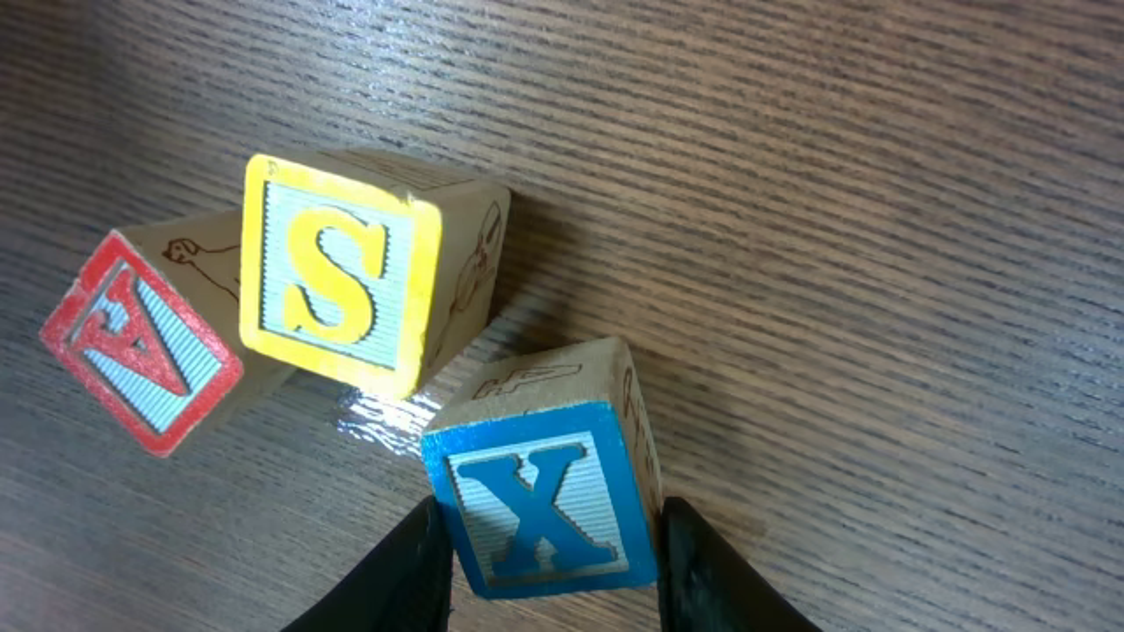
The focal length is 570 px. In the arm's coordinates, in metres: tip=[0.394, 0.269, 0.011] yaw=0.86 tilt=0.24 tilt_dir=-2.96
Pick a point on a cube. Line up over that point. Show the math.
Cube: at (536, 441)
Going straight down, the gripper lands at: (555, 523)
Offset right in the picture ≈ -0.001 m
Offset up in the picture ≈ 0.021 m
Picture right, in the arm's axes = (cos(yaw), sin(yaw)) = (cos(0.86), sin(0.86)) = (0.652, 0.758)
Picture up, in the arm's axes = (-sin(yaw), cos(yaw)) = (-0.758, 0.652)
Move = offset right × picture right + offset up × picture up = -0.001 × (0.652, 0.758) + 0.021 × (-0.758, 0.652) = (-0.017, 0.013) m
New position = tip + move = (0.394, 0.269) + (-0.017, 0.013) = (0.377, 0.282) m
Length of the move = √((-0.017)² + 0.013²) = 0.021 m
Lined up before moving (within 0.02 m)? 0.021 ≥ 0.02, so no
